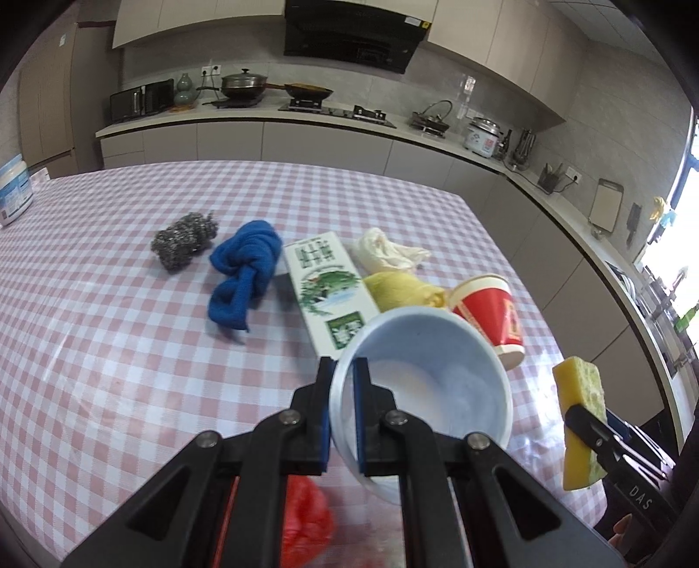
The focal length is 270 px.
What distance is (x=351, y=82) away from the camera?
1.511 meters

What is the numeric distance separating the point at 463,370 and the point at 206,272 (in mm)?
246

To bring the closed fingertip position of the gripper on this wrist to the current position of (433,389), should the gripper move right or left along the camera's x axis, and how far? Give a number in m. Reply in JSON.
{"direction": "right", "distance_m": 0.052}

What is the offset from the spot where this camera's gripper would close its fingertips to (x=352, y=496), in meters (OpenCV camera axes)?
(0.009, 0.097, 0.010)

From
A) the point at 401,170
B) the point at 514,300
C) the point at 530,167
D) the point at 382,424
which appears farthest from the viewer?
the point at 530,167

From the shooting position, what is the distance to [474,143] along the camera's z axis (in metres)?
1.466

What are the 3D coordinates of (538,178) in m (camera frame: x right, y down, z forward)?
(1.715, -1.028, 1.653)

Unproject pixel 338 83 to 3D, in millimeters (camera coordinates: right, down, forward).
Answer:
(-10, -1596, 1518)

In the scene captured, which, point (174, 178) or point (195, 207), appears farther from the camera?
point (174, 178)

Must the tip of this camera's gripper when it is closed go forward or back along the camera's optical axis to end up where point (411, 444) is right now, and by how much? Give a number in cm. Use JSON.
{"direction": "back", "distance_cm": 6.6}

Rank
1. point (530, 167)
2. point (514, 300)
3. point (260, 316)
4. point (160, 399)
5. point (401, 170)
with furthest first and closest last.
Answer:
point (530, 167) > point (401, 170) > point (514, 300) > point (260, 316) > point (160, 399)

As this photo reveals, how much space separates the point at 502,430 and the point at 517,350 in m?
0.131

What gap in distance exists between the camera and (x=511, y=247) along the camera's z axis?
4.890ft

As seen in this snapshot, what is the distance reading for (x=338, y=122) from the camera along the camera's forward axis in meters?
1.308

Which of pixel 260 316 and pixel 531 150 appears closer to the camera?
pixel 260 316

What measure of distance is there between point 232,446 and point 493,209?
2082 millimetres

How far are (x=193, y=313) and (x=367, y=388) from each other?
189 millimetres

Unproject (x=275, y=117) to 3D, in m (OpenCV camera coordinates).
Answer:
(-0.378, -1.045, 1.260)

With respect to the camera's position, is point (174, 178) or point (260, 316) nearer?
point (260, 316)

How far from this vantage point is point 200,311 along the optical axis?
21.8 cm

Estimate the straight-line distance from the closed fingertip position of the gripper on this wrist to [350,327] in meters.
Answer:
0.056

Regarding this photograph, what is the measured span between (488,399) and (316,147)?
161.9 centimetres

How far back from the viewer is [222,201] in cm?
35.1

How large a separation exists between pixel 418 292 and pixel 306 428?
0.148m

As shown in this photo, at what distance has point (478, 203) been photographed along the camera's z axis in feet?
5.618

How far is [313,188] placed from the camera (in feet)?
1.382

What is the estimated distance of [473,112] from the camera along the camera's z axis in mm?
1624
